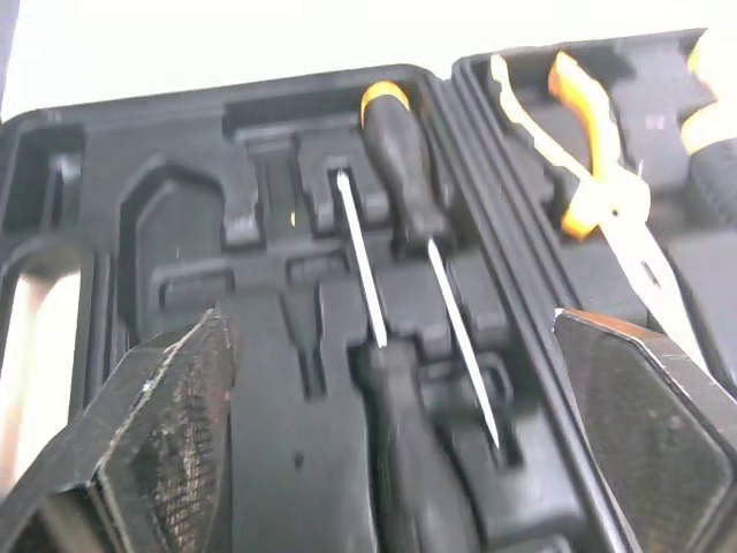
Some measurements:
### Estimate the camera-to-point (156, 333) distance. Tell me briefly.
Point (156, 333) is at a depth of 16.0 cm.

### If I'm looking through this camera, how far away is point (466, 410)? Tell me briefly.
Point (466, 410) is at a depth of 14.7 cm.

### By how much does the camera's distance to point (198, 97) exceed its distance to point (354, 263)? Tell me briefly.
Point (198, 97) is farther from the camera than point (354, 263) by 2.9 cm.

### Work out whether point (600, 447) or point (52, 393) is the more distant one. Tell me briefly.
In this photo, of point (600, 447) and point (52, 393), the more distant one is point (52, 393).

